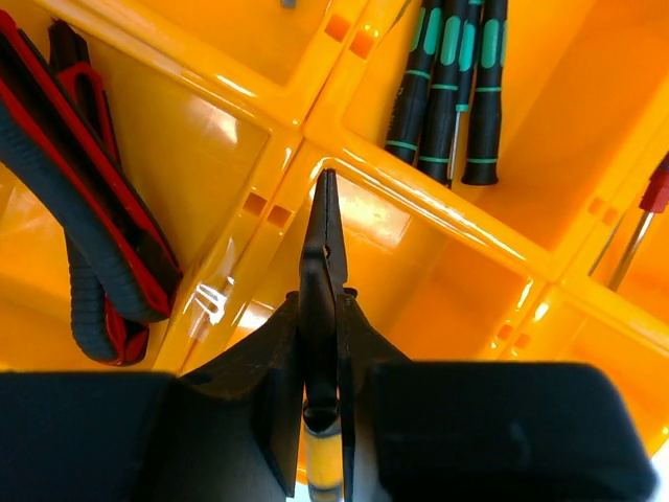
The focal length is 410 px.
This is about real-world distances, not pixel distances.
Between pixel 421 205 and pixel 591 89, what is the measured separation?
0.112 m

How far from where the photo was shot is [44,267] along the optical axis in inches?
8.05

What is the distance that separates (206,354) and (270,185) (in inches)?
2.68

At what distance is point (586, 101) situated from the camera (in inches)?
7.37

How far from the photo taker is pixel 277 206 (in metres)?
0.145

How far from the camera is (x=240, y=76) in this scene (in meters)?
0.128

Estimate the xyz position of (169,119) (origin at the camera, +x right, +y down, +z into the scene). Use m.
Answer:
(-0.081, -0.067, 0.197)

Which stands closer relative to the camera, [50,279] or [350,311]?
[350,311]

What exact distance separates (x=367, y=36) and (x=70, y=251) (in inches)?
5.76

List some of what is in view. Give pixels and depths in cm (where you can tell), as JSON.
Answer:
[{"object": "pliers", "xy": [322, 235]}, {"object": "tray", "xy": [447, 206], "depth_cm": 15.1}]

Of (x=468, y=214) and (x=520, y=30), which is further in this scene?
(x=520, y=30)

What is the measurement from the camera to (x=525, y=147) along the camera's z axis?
0.214m

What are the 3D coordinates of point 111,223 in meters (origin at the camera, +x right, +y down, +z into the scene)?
(-0.089, -0.013, 0.159)

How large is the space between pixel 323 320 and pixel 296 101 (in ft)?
0.234

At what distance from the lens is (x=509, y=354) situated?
178mm

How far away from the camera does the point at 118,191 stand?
0.167m

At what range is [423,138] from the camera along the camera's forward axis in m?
0.205

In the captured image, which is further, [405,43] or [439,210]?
[405,43]
